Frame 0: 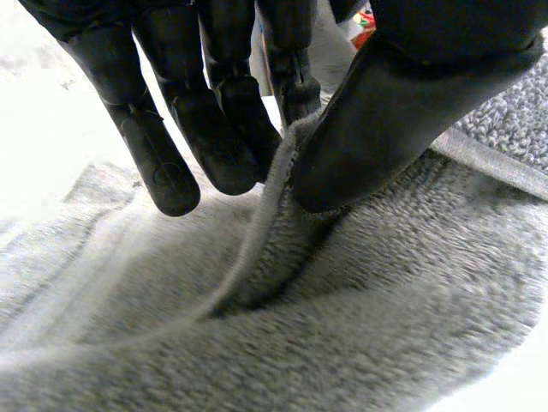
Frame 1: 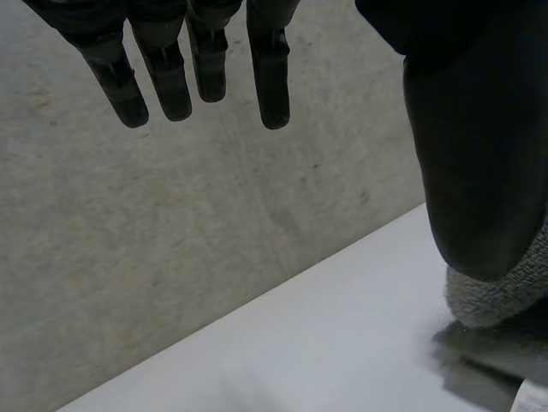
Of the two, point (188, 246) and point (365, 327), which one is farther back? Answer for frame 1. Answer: Point (188, 246).
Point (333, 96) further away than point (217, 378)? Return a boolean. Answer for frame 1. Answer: True
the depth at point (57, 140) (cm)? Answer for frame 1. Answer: 48.1 cm.
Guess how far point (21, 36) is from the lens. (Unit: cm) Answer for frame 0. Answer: 57.9 cm.
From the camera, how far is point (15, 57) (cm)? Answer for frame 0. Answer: 57.3 cm.
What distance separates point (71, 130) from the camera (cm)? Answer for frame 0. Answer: 66.2 cm.
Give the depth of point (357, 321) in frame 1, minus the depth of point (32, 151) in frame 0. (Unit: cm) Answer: -17.7 cm.
